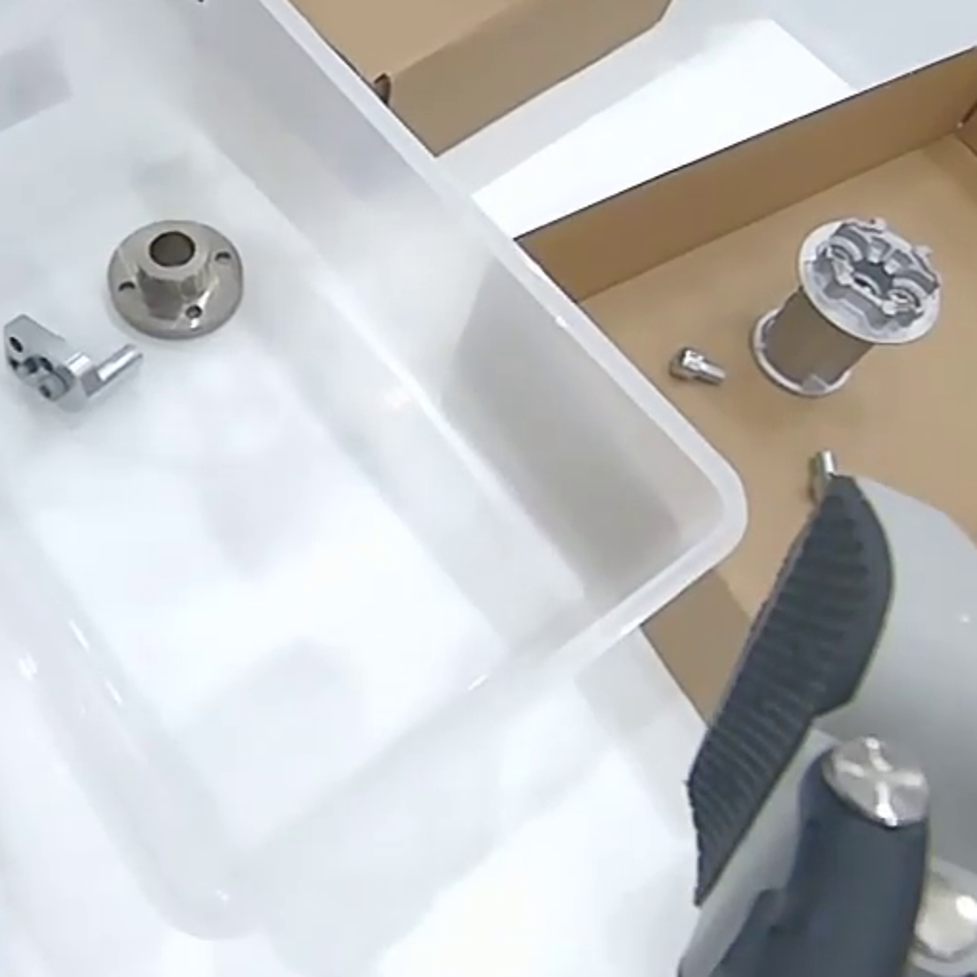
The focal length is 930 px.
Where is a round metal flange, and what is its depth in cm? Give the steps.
Position in the image: (171, 274)
Opposite edges: (107, 288), (242, 273)
Apparent span = √((242 - 107)² + (288 - 273)²) = 136 px
Actual span ≈ 5.6 cm
Distance from the camera = focal length × actual span / apparent span = 930 × 5.6 / 136 = 38.3 cm
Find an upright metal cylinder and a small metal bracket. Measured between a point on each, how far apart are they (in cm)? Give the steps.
Upright metal cylinder: pixel (845, 309), depth ≈ 35.0 cm
Small metal bracket: pixel (68, 363), depth ≈ 34.7 cm
Offset across the image ≈ 29.9 cm
Depth offset = 35.0 - 34.7 = 0.3 cm
Total distance = √(offset across the image² + depth offset²) = √(29.9² + 0.3²) = 29.9 cm
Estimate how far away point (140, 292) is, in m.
0.38
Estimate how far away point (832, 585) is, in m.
0.09
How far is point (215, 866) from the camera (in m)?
0.31
